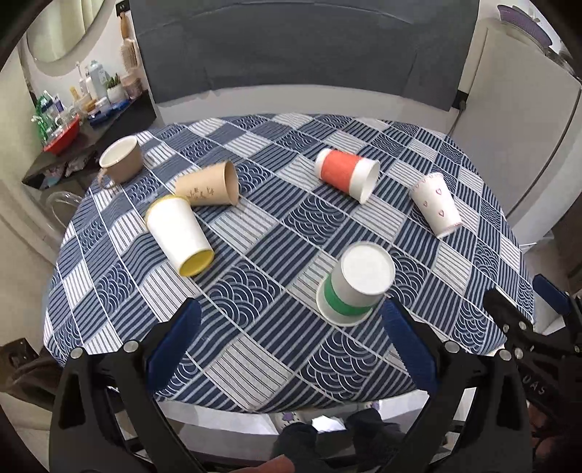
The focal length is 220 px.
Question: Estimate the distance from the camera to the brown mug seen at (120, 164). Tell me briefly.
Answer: 33.1 centimetres.

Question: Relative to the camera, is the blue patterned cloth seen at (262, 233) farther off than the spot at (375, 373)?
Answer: Yes.

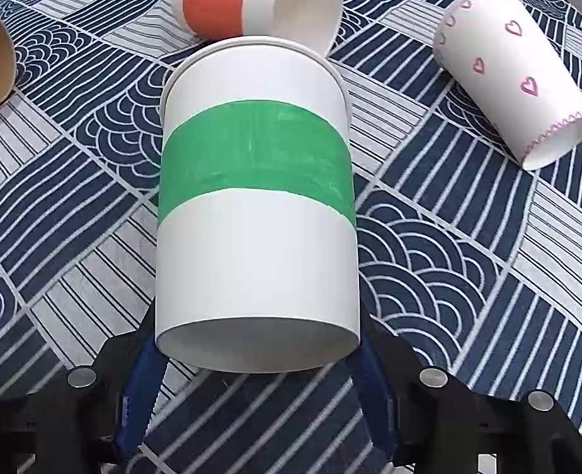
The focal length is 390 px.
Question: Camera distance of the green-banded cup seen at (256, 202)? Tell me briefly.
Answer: That's 9.0 centimetres.

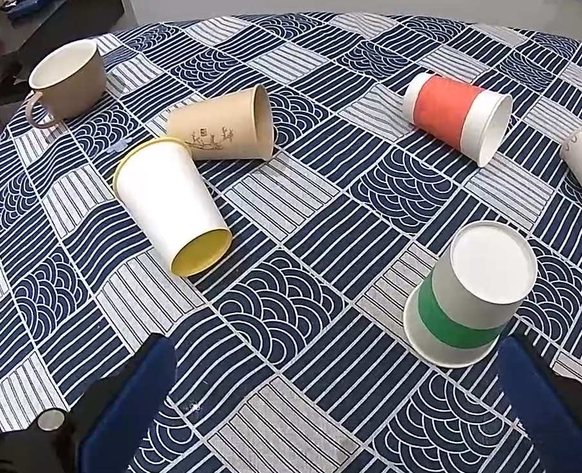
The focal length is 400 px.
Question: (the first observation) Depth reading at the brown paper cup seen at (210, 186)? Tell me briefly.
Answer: Roughly 29.4 centimetres.

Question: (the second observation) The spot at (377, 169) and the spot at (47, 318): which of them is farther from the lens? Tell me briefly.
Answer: Farther: the spot at (377, 169)

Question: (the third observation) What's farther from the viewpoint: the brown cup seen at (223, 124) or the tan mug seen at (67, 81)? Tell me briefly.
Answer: The tan mug sits farther back.

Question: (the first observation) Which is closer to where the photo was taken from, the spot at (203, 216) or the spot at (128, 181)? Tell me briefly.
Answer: The spot at (203, 216).

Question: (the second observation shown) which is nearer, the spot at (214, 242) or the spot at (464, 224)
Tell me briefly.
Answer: It looks like the spot at (214, 242) is nearer.

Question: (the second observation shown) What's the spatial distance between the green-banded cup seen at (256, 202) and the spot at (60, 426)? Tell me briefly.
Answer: I get 6.5 centimetres.

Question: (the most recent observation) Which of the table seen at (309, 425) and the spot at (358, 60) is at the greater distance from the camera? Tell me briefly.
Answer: The spot at (358, 60).

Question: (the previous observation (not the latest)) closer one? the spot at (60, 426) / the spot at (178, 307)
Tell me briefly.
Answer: The spot at (60, 426) is the nearer one.

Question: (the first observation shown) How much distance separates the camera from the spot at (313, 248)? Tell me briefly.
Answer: Somewhere near 30.3 centimetres.

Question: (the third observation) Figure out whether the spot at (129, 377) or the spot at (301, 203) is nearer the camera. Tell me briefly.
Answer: The spot at (129, 377) is closest.

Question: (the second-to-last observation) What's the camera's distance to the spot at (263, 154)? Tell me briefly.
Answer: 9.5 centimetres from the camera.

